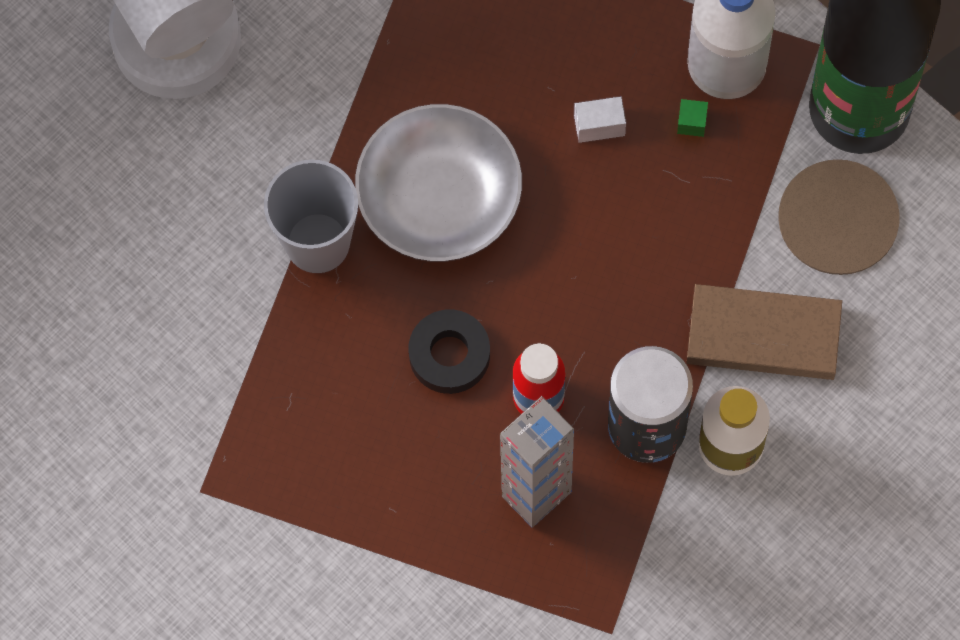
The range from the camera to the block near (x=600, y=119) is 3.03 metres.
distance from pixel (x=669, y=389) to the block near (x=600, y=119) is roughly 0.29 metres
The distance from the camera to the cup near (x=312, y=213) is 3.03 metres.
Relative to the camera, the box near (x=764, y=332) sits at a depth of 2.98 metres.
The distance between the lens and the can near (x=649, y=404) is 2.85 metres.
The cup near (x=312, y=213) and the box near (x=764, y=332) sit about 0.40 metres from each other.
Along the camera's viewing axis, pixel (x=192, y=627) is 2.93 metres out.
